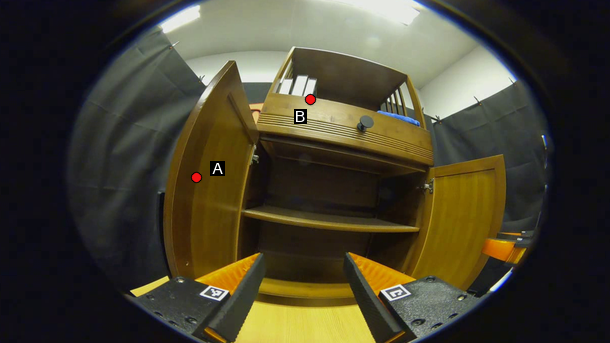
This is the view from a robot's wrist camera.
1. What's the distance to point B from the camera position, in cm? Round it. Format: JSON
{"estimate_cm": 41}
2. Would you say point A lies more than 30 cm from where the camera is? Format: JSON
{"estimate": false}
